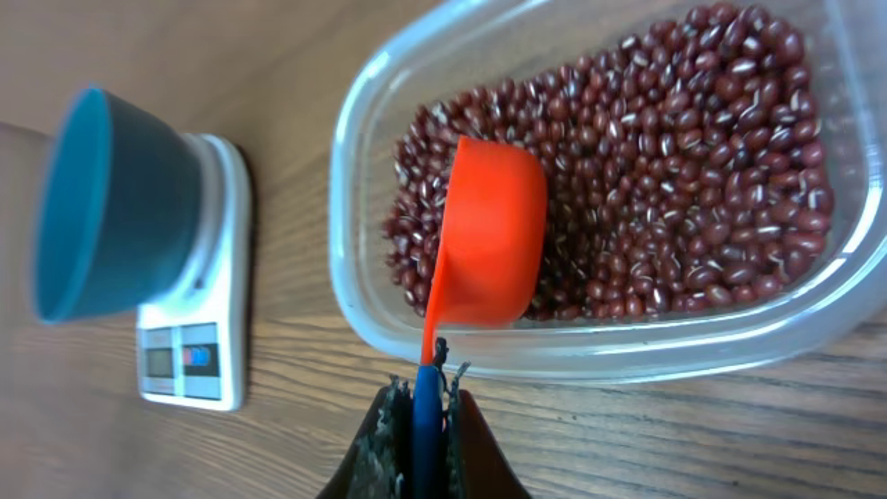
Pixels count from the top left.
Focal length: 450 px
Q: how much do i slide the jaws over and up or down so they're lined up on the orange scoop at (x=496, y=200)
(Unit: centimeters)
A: 1.6 centimetres right, 3.0 centimetres up
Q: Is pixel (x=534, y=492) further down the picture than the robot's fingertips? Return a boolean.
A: true
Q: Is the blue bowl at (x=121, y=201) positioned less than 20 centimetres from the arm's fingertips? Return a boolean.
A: false
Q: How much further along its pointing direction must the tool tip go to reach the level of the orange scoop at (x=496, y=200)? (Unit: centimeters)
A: 5.0 centimetres
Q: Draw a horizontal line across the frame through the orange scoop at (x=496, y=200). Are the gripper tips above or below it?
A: below
